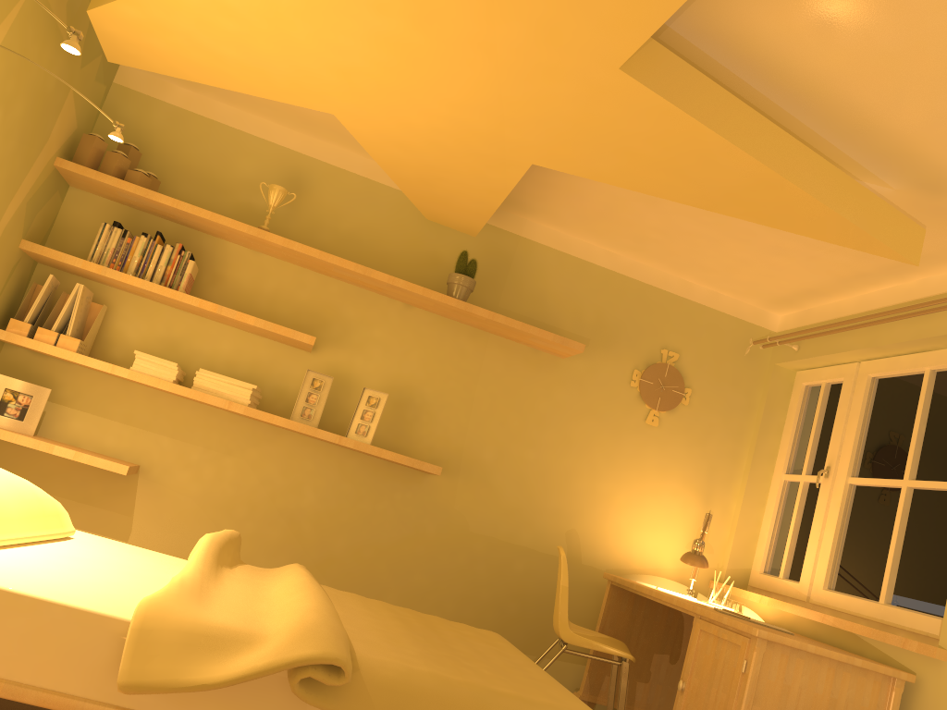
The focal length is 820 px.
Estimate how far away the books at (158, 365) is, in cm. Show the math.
Endpoints: (134, 359), (183, 375)
True span ≈ 23.8 cm
Span in pixels = √((183 − 134)² + (375 − 359)²) = 52 px
Depth = focal length × true span / span in pixels = 820 × 23.8 / 52 = 375.3 cm
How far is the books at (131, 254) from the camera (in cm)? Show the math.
Endpoints: (139, 236), (123, 272)
True span ≈ 18.5 cm
Span in pixels = √((139 − 123)² + (272 − 236)²) = 39 px
Depth = focal length × true span / span in pixels = 820 × 18.5 / 39 = 389.0 cm
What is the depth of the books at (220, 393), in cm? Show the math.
Endpoints: (194, 384), (259, 403)
True span ≈ 31.7 cm
Span in pixels = √((259 − 194)² + (403 − 384)²) = 68 px
Depth = focal length × true span / span in pixels = 820 × 31.7 / 68 = 382.3 cm
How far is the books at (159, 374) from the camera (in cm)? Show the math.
Endpoints: (134, 363), (183, 379)
True span ≈ 23.8 cm
Span in pixels = √((183 − 134)² + (379 − 363)²) = 52 px
Depth = focal length × true span / span in pixels = 820 × 23.8 / 52 = 375.3 cm
